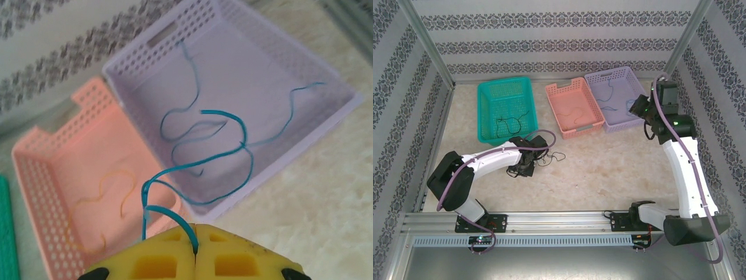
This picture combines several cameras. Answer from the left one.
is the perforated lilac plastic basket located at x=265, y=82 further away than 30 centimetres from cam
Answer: Yes
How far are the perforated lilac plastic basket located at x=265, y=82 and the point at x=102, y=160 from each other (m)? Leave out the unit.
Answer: 0.322
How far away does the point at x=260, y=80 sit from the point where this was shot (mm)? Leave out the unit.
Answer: 460
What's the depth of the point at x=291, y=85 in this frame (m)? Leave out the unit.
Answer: 0.436
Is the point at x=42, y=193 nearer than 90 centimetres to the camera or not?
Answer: Yes
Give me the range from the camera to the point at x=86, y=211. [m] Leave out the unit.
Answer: 0.486
